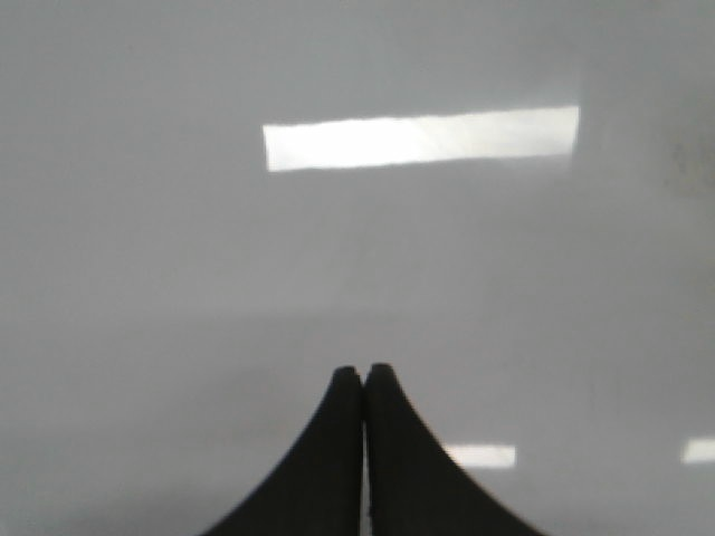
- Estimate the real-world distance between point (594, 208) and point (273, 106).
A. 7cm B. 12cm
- B
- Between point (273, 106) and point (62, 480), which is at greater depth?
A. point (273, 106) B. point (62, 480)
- A
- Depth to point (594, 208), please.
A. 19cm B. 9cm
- A
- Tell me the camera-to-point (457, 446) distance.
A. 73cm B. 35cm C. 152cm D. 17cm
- D
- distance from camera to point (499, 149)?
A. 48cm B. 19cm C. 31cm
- B
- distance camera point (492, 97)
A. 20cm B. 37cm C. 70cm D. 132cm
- A
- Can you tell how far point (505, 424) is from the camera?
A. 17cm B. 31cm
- A
